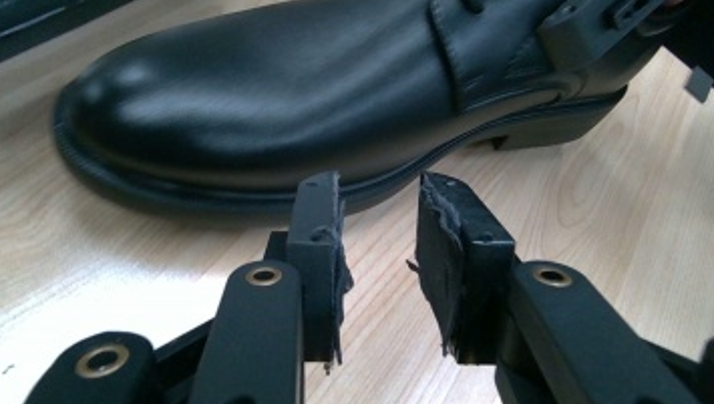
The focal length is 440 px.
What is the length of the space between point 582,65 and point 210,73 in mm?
152

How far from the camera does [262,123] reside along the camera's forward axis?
15.6 centimetres

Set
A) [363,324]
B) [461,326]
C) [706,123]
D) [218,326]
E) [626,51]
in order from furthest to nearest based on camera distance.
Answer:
[706,123]
[626,51]
[363,324]
[461,326]
[218,326]

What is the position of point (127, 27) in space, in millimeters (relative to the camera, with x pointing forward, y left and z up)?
(209, 113, 86)

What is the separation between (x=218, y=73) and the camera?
0.515 ft

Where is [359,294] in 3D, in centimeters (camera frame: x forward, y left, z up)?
(19.2, -0.1, -4.1)

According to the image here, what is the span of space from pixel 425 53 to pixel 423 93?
0.053 feet

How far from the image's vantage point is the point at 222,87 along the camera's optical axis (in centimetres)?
15.5

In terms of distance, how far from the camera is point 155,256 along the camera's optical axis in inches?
6.58

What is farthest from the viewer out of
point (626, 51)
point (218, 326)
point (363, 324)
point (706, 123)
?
point (706, 123)

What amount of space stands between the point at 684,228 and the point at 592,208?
0.080m

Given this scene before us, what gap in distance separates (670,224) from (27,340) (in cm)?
35.8

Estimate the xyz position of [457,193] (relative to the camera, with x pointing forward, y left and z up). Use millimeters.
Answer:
(95, -21, 2)

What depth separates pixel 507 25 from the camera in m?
0.181

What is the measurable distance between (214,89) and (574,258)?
21.1cm

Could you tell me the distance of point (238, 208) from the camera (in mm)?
168

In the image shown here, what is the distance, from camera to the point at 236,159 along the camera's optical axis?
0.507 feet

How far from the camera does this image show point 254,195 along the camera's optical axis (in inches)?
6.64

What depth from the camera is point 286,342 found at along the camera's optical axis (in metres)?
0.058

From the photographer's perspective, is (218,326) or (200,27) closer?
(218,326)

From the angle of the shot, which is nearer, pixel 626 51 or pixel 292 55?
pixel 292 55

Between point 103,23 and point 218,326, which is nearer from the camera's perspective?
point 218,326

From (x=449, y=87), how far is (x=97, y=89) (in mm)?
134
